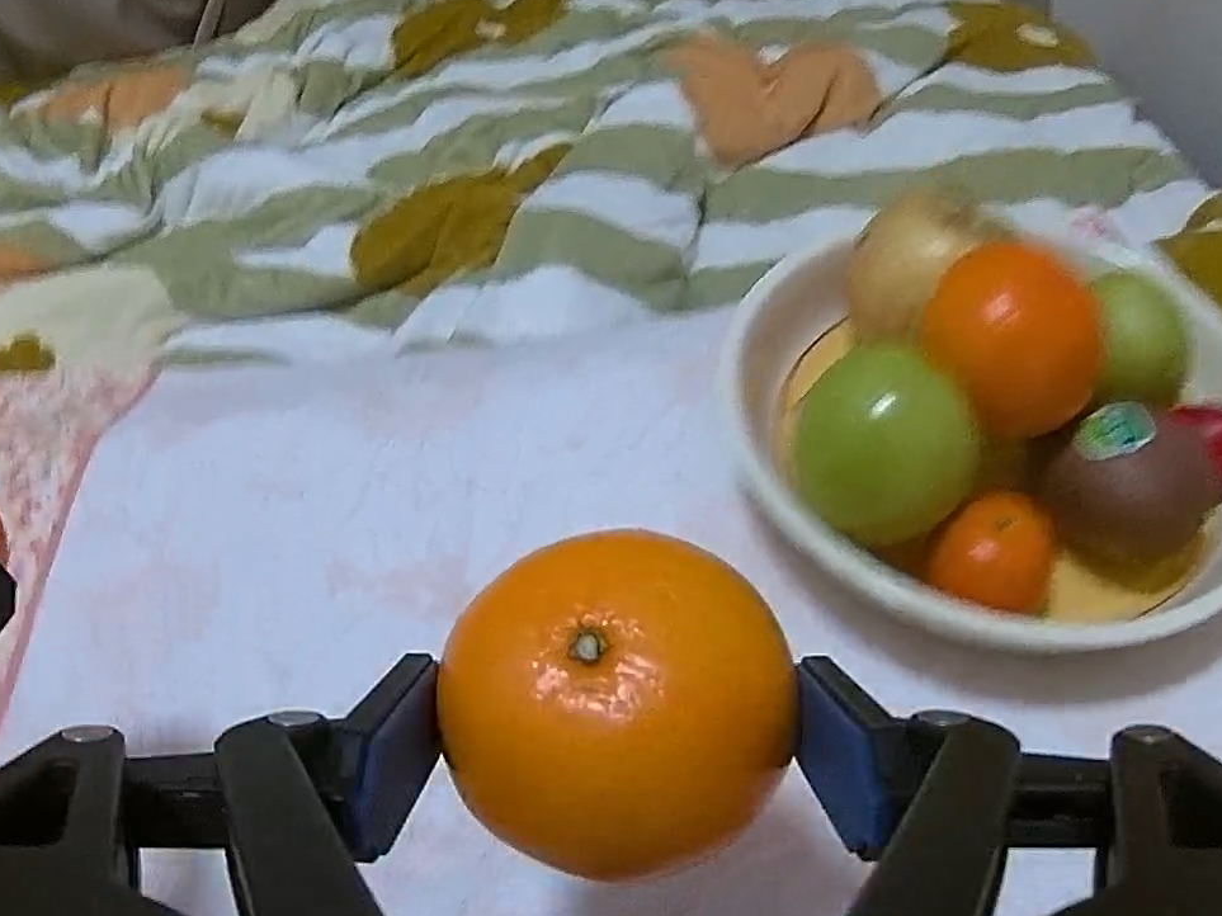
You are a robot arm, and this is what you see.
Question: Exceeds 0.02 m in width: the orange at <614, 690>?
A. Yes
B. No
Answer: A.

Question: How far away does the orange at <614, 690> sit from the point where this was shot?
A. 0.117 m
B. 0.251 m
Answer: A.

